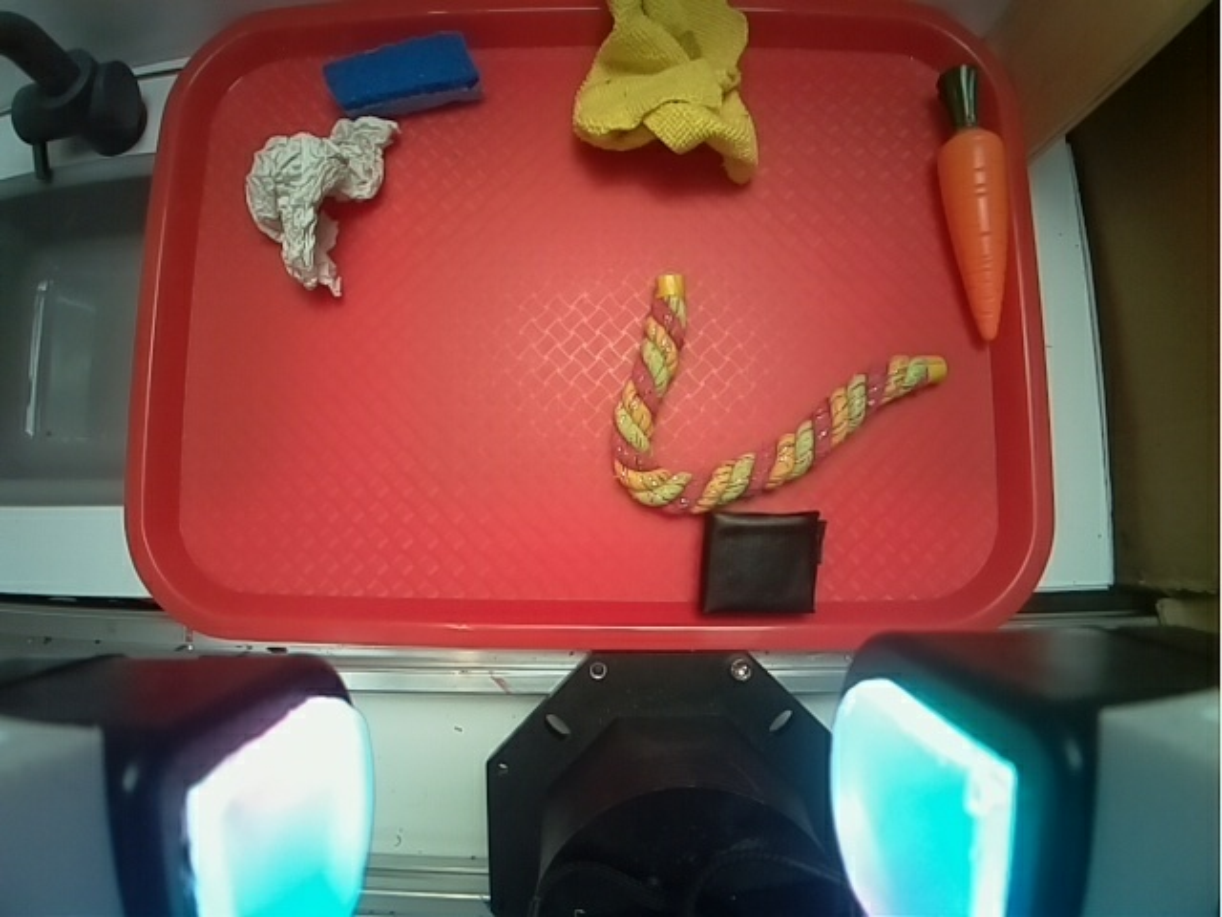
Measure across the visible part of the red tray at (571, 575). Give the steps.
Real size ≈ 42.4 cm
Edges: (140, 325), (1039, 325)
Size in the image = 1039 - 140 = 899 px
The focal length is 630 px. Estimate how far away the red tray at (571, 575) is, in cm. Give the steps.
Distance from the camera = focal length × real size / size in the image = 630 × 42.4 / 899 = 29.7 cm
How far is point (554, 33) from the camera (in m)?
0.305
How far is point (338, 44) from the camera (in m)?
0.315
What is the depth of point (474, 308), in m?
0.302
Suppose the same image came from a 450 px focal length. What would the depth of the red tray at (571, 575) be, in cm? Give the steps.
Distance from the camera = focal length × real size / size in the image = 450 × 42.4 / 899 = 21.2 cm
